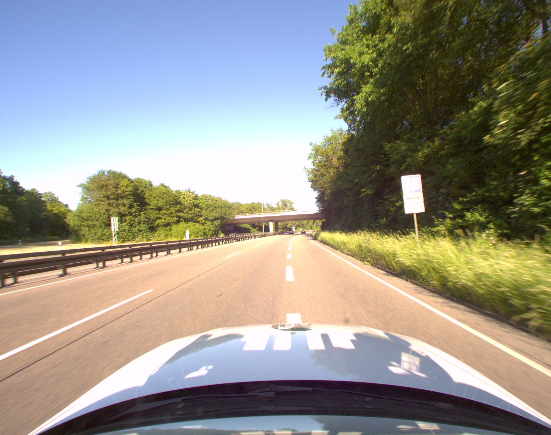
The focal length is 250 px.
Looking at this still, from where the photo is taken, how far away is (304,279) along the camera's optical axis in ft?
25.0

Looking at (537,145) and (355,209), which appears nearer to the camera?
(537,145)

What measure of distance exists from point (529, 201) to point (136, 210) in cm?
6859

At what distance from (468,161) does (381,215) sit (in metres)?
9.71

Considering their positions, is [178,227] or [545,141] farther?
[178,227]

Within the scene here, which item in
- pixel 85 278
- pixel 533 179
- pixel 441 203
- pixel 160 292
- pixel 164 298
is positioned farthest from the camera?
pixel 441 203

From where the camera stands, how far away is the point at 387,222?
17004 mm

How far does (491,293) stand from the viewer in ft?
13.6

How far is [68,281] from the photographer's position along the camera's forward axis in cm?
794

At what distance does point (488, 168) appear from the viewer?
8.80m

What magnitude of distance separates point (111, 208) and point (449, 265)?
6513 cm

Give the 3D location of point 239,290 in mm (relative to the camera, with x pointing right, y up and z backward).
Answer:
(-896, -1860, -6294)

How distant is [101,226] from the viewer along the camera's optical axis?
55.0m

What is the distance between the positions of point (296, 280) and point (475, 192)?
24.8 ft

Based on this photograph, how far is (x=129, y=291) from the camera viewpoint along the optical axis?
6.48m

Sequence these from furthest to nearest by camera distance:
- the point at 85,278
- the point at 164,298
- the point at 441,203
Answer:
the point at 441,203 > the point at 85,278 > the point at 164,298

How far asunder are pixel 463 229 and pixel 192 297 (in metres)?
10.3

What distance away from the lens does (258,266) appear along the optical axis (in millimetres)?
10591

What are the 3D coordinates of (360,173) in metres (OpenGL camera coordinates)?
(7.11, 3.59, -20.26)

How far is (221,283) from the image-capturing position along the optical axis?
7.27 metres

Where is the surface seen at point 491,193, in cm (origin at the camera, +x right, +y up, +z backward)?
(741, 79, -811)

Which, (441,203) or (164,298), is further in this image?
(441,203)

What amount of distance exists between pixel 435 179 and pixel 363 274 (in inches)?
262
